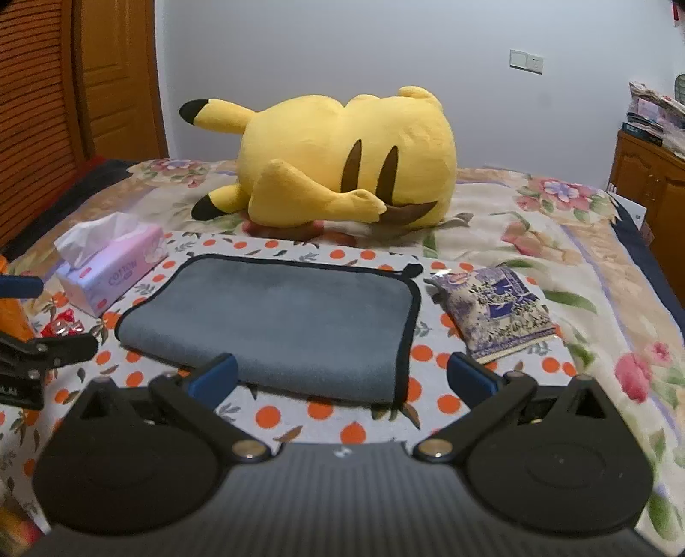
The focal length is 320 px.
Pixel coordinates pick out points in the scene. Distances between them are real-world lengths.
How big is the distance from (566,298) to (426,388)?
0.918 ft

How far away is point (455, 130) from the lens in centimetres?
135.0

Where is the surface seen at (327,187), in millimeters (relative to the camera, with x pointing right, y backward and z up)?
(-26, -493, 151)

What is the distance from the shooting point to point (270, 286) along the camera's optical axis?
0.362 metres

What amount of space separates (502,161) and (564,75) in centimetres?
60.0

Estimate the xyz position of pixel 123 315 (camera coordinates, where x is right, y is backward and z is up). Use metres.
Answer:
(-0.240, -0.284, -0.037)

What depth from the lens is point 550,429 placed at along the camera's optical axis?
0.054 m

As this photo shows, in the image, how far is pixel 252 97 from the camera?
4.702ft

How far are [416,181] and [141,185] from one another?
2.350 ft

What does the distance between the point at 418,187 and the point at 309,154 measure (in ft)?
0.581

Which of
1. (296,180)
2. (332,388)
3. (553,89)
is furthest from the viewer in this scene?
(553,89)

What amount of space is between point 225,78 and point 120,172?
1.023 metres

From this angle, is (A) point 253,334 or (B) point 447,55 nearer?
(A) point 253,334

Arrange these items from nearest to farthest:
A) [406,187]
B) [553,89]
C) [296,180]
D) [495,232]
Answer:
[296,180]
[406,187]
[495,232]
[553,89]

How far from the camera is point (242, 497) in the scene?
0.136 ft

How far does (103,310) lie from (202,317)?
6.51 inches

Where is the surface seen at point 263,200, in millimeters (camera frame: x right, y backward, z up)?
(-119, -453, 122)

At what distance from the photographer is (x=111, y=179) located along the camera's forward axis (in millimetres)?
689

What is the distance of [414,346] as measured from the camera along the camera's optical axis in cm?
30.2

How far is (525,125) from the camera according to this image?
123.2 centimetres

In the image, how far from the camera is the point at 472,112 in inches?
50.12

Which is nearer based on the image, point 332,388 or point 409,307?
point 332,388

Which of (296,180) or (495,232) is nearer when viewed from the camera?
(296,180)
